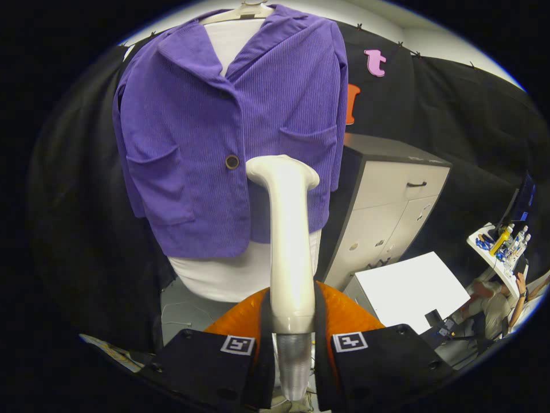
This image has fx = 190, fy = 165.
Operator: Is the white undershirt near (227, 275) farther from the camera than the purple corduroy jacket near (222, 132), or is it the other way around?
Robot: white undershirt
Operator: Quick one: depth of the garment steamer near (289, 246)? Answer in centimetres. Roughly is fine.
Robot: 13
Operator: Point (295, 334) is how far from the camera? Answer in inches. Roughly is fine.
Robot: 3
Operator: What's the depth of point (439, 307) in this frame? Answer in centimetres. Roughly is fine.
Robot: 45
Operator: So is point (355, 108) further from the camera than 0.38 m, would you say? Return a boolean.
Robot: True
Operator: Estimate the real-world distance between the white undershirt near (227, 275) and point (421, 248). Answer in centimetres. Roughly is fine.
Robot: 155
